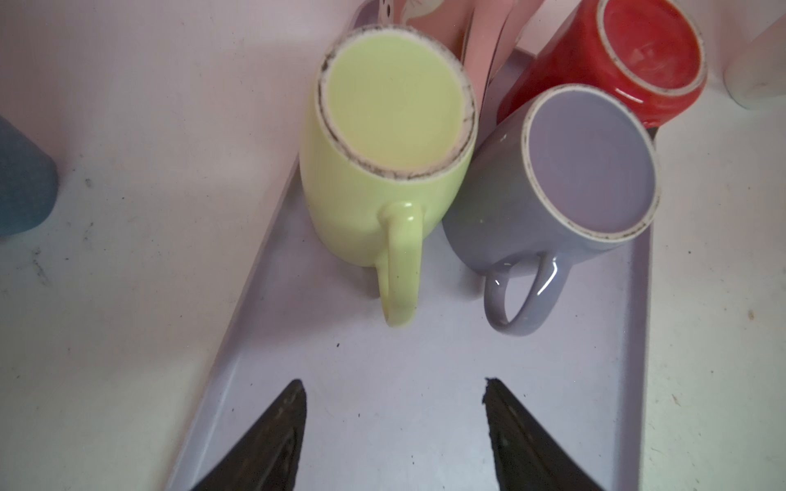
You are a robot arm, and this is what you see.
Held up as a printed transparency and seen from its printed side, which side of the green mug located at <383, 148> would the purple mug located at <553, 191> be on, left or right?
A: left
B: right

B

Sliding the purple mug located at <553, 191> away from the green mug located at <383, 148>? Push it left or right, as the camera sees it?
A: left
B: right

B

